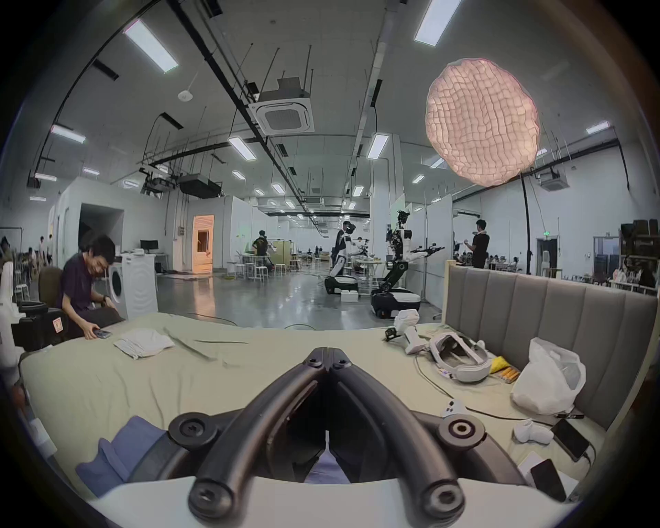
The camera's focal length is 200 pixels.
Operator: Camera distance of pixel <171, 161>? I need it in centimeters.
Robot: 490.5 cm
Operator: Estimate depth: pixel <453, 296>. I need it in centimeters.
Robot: 94.6 cm
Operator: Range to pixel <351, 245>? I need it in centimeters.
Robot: 416.8 cm
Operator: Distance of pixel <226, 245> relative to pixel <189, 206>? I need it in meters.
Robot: 2.376 m
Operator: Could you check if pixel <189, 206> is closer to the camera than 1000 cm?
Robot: yes
